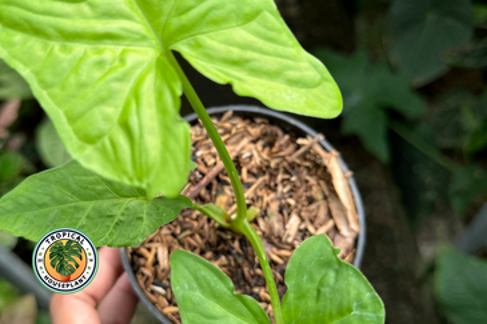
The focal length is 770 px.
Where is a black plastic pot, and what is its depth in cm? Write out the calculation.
Location: (279, 122)
Endpoints: (138, 295), (324, 140)
Size in the image = sqrt((324 - 138)^2 + (295 - 140)^2) = 242 px
Actual size: about 11.5 cm
Depth = focal length * actual size / size in the image = 770 * 11.5 / 242 = 36.6 cm
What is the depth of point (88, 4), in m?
0.24
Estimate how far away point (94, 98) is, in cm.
22.7
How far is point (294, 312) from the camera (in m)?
0.26
